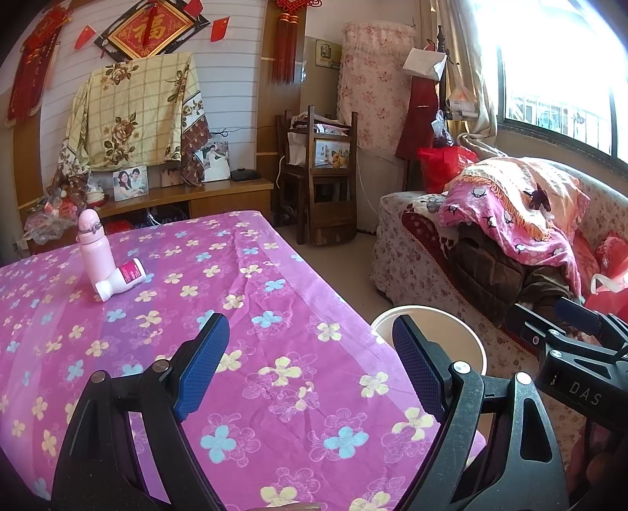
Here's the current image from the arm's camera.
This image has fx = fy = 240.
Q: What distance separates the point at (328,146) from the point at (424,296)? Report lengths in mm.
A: 1088
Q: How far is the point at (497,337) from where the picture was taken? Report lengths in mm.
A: 538
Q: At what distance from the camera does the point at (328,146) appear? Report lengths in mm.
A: 1434
